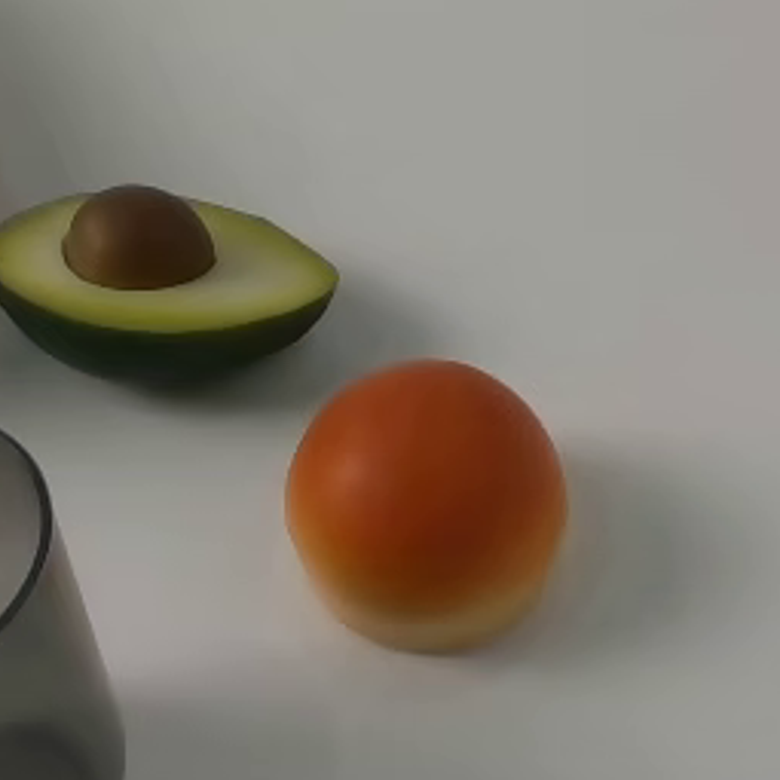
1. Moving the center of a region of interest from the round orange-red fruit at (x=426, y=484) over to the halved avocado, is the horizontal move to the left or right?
left
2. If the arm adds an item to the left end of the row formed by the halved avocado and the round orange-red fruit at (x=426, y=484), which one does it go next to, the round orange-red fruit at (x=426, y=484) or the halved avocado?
the halved avocado
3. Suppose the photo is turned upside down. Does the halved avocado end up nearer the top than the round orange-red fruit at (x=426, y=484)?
no
